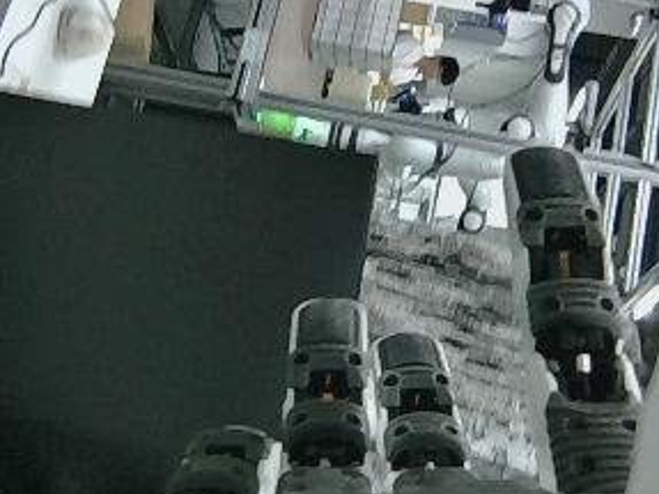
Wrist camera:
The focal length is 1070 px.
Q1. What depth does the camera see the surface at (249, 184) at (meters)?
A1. The camera is 0.675 meters from the surface at (249, 184).

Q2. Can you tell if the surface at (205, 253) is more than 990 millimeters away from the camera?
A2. no

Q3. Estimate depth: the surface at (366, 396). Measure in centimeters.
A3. Roughly 23.8 centimeters from the viewpoint.

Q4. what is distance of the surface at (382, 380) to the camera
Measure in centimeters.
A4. Estimated at 25.4 centimeters.

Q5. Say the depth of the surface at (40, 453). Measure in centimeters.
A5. Depth: 68.3 centimeters.

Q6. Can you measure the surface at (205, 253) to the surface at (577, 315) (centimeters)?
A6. Estimated: 50.3 centimeters.

